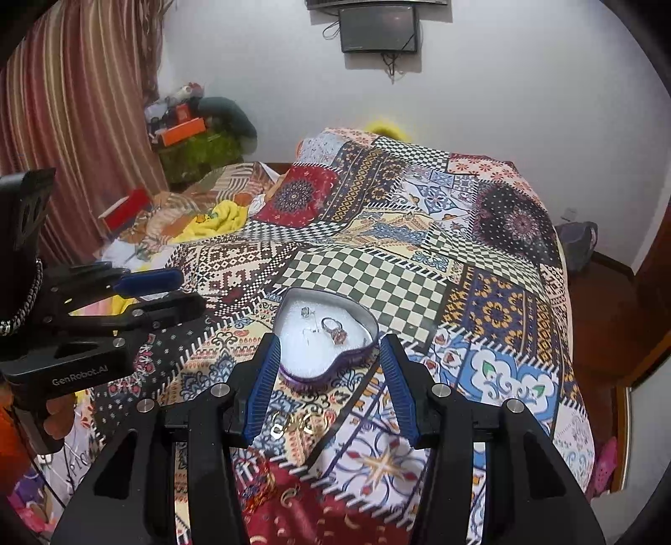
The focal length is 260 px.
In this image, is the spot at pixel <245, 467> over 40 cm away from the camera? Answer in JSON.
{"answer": false}
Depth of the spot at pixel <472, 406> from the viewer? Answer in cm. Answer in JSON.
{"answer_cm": 6.8}
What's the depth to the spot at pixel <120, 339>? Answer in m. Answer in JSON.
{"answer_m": 0.098}
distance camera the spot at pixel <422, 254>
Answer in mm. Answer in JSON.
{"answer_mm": 344}
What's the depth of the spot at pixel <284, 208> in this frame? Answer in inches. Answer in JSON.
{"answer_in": 24.9}
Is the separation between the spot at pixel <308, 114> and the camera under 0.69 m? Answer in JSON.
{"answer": false}
